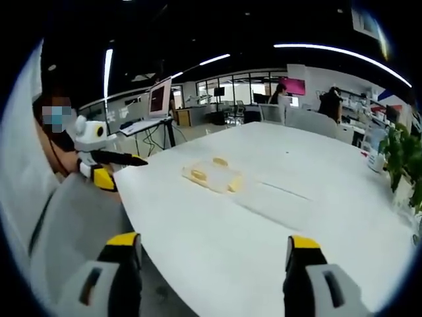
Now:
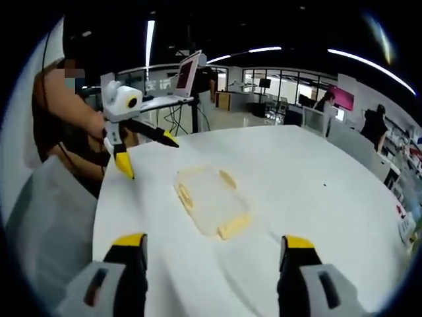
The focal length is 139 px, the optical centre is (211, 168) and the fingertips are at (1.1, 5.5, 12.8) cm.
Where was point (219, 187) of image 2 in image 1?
[216, 168]
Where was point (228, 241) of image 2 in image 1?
[237, 192]
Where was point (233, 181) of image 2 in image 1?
[224, 161]
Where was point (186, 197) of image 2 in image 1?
[200, 175]
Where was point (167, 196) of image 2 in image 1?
[180, 183]
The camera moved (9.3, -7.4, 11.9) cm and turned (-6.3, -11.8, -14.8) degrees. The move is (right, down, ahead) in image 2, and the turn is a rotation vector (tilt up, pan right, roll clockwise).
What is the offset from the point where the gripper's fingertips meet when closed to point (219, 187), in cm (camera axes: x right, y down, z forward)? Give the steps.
Match in image 1: (216, 168)
Lens distortion: small
With the camera's turn undone = (216, 168) rotated by (6.3, 11.8, 14.8) degrees = (247, 158)
Parallax in y = 158 − 187 = -29 px
Pixels from centre = 158 − 168 = -10 px
Depth = (focal length × move down − pixels from centre × move ahead) / parallax = (139 × (-7.4) − (-10) × 11.9) / (-29) = (-1028.6 − (-119)) / (-29) = -909.6 / (-29) = 31.4 cm
Right of the camera = (x − centre x) × depth / focal length = (219 − 211) × 31.4 / 139 = 1.8 cm
Down from the camera = (y − centre y) × depth / focal length = (187 − 168) × 31.4 / 139 = 4.3 cm
Offset = (right, down, depth) − fingertips = (1.8, 4.3, 31.4) − (1.1, 5.5, 12.8) = (0.7, -1.2, 18.6) cm
If I closed now, would that point be between the fingertips? no
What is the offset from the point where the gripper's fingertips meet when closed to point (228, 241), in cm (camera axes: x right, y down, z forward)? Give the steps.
Match in image 1: (237, 192)
Lens distortion: too large to triangulate
Depth by eye ≈ 20.4 cm
Right of the camera ≈ 2.7 cm
Down from the camera ≈ 11.8 cm
Offset = (right, down, depth) − fingertips = (2.7, 11.8, 20.4) − (1.1, 5.5, 12.8) = (1.6, 6.3, 7.6) cm
If I closed now, would that point be between the fingertips? no
